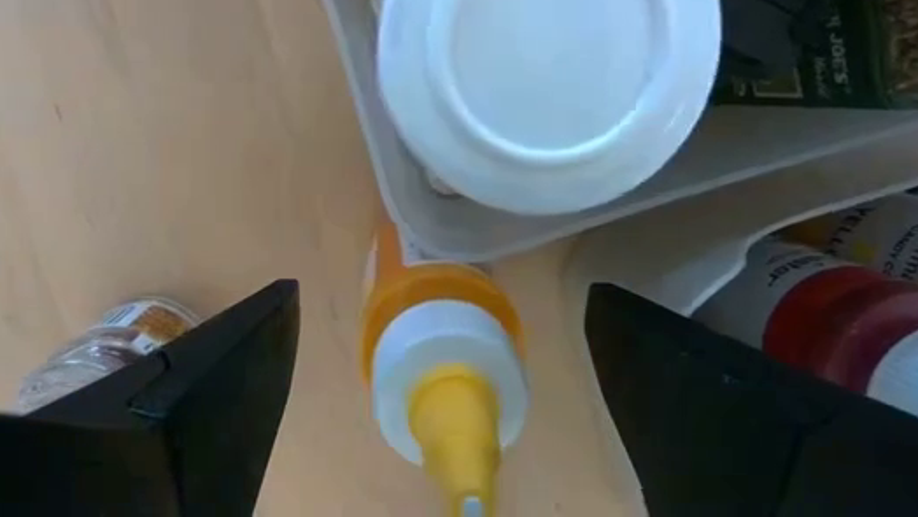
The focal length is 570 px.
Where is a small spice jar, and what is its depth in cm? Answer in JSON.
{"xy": [109, 349], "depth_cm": 15.3}
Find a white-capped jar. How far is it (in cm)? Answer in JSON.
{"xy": [549, 42], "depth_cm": 7.5}
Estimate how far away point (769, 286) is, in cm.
13.7
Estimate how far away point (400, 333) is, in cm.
10.1
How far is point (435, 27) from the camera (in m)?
0.074
